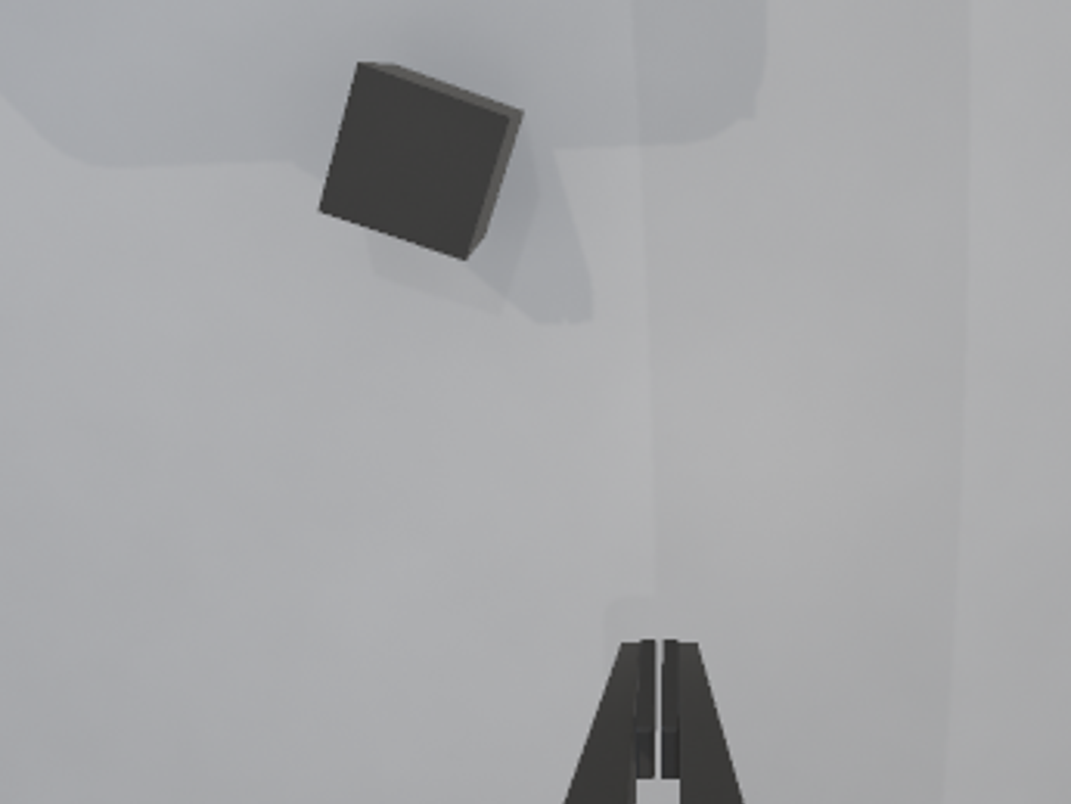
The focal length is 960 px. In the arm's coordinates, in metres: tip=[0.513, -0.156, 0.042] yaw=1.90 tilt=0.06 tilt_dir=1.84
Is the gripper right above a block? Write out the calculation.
Block: at (420, 159)
Spot straight below the gripper: (645, 456)
Offset right in the image ≈ -0.041 m
Offset up in the image ≈ 0.071 m
Image right, in the arm's axes = (cos(yaw), sin(yaw)) = (cos(1.90), sin(1.90)) = (-0.323, 0.946)
Image up, in the arm's axes = (-sin(yaw), cos(yaw)) = (-0.946, -0.323)
Move = offset right × image right + offset up × image up = -0.041 × (-0.323, 0.946) + 0.071 × (-0.946, -0.323) = (-0.054, -0.062) m
Target = tip + move = (0.513, -0.156) + (-0.054, -0.062) = (0.459, -0.218) m
Length of the move = √((-0.054)² + (-0.062)²) = 0.082 m
Lined up (within 0.02 m)? 0.082 ≥ 0.02, so no
